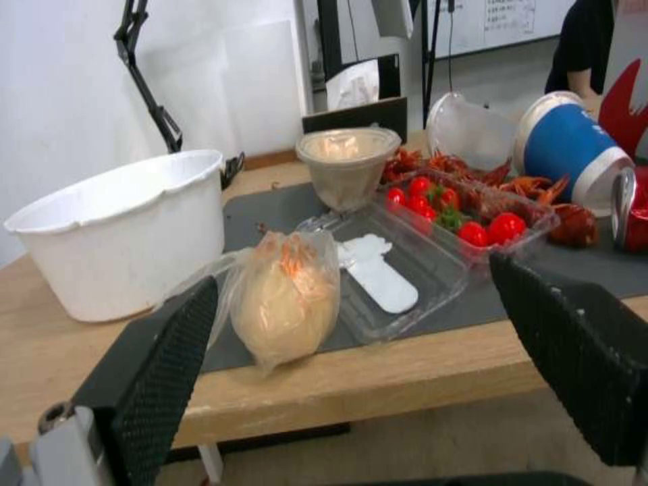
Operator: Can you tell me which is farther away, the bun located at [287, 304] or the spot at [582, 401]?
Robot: The bun located at [287, 304].
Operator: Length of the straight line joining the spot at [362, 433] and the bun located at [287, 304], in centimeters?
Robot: 92.8 centimeters.
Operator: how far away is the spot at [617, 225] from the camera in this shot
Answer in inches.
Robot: 11.1 inches.
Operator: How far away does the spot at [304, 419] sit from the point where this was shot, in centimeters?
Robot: 22.9 centimeters.
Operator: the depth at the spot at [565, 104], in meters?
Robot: 0.378 meters.
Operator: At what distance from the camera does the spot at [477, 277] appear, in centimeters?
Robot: 28.8 centimeters.
